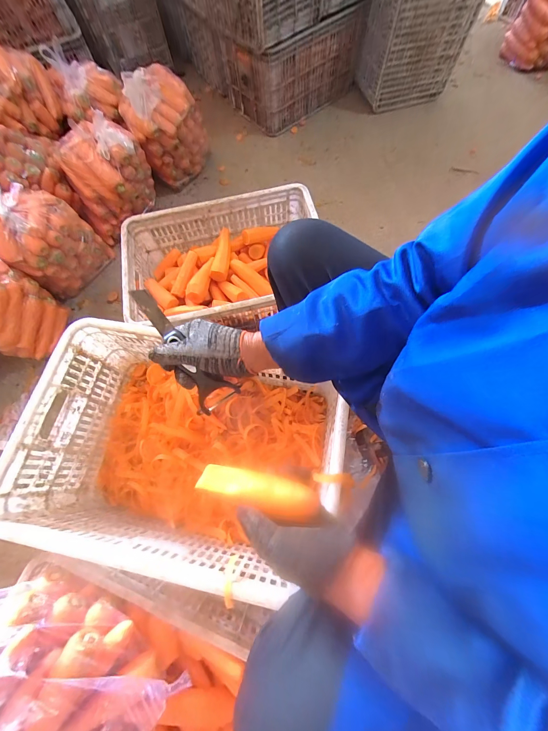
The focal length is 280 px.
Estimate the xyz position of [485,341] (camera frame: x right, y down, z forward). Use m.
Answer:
(0.142, -0.016, 0.190)

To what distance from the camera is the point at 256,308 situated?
0.702 m

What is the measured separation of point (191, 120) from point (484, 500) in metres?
1.336

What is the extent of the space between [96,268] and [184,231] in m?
0.393

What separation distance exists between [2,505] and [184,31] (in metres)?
2.205

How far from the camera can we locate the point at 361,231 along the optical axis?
127.4 centimetres

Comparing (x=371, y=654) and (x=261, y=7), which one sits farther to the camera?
(x=261, y=7)

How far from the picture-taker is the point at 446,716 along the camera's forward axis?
22.4cm

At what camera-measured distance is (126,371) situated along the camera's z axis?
2.630 feet

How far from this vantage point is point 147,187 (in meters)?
1.068

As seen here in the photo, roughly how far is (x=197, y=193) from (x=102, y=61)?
41.93 inches

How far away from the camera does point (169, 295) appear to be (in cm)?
78.2

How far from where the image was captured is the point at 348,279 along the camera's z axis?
0.354 meters

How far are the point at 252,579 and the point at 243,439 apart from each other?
0.273m

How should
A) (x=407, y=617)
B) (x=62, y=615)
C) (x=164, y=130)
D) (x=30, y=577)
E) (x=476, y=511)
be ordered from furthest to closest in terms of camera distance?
(x=164, y=130), (x=30, y=577), (x=62, y=615), (x=407, y=617), (x=476, y=511)

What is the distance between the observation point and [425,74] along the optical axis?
48.70 inches

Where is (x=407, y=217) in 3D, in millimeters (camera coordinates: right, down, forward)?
(592, -658, 1255)

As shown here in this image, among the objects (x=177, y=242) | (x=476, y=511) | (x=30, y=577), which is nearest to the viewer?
(x=476, y=511)

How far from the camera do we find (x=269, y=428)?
2.297 feet

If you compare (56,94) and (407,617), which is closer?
(407,617)

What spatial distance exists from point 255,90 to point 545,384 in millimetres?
1655

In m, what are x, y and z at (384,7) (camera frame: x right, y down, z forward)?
(0.419, -1.352, 1.066)

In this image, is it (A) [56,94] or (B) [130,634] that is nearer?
(B) [130,634]
